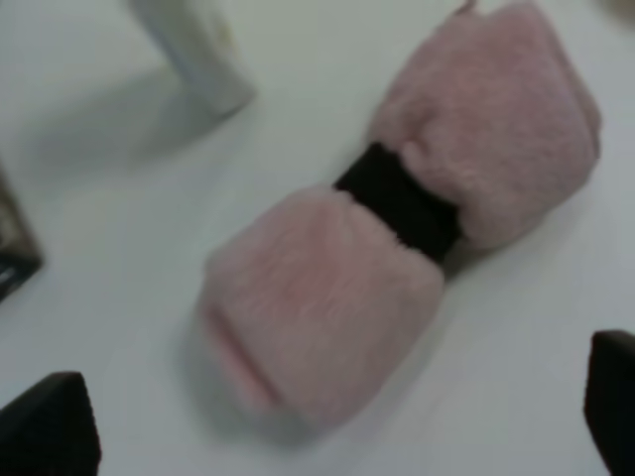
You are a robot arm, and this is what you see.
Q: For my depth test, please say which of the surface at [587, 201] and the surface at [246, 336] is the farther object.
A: Farther: the surface at [587, 201]
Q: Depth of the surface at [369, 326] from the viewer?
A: I'd say 0.212 m.
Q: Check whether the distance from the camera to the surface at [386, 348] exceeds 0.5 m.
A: nope
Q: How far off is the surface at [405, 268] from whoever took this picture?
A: 0.217 m from the camera.
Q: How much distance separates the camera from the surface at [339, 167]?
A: Roughly 0.291 m from the viewpoint.
